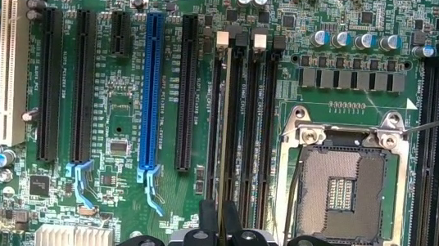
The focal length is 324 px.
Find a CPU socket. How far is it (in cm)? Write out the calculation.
Pixel: (340, 190)
Opposite edges: (278, 180), (405, 189)
Span in the image = sqrt((405 - 278)**2 + (189 - 180)**2) = 127 px
True span ~ 7.7 cm
Distance from the camera = focal length * true span / span in the image = 324 * 7.7 / 127 = 19.6 cm
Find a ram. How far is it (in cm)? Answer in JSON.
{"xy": [225, 127], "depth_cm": 19.3}
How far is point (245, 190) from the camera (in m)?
0.19
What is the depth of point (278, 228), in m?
0.19
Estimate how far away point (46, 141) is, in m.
0.19
